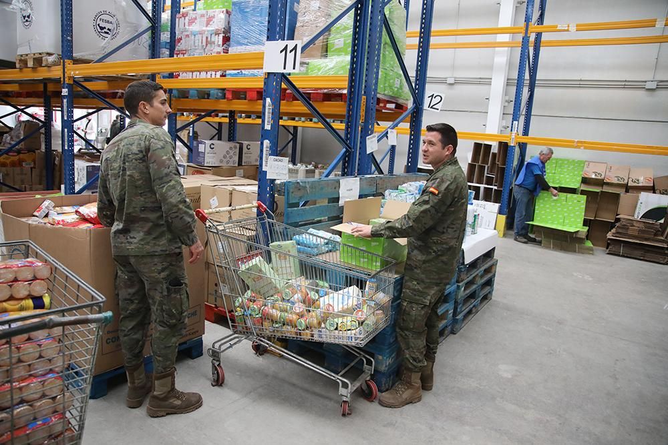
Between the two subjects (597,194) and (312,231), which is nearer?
(312,231)

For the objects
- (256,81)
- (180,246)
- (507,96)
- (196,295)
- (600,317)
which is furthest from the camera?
(507,96)

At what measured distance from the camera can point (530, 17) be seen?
29.8 feet

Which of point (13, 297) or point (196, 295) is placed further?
point (196, 295)

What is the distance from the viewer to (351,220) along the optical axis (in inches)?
144

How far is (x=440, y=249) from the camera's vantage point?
306 centimetres

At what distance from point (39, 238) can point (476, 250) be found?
12.2 feet

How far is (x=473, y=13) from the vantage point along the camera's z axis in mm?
11828

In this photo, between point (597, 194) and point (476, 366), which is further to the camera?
point (597, 194)

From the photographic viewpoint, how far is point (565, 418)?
3.22 meters

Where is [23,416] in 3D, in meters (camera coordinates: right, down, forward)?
(-1.03, 0.65, 1.50)

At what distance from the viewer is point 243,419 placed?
113 inches

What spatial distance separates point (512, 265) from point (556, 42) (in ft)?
18.0

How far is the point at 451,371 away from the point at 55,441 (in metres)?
2.99

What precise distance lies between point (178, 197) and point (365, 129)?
2.40m

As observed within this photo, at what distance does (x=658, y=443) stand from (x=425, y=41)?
14.5 feet

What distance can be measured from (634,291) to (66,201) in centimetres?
712

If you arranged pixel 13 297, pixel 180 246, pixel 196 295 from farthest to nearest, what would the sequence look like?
pixel 196 295
pixel 180 246
pixel 13 297

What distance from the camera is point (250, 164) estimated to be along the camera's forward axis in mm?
7238

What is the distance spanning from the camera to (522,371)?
153 inches

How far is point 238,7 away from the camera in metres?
4.54

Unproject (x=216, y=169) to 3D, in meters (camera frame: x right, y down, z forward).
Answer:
(-1.68, -0.76, 6.46)

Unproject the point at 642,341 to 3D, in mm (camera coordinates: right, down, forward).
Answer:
(3216, 1245, 4680)
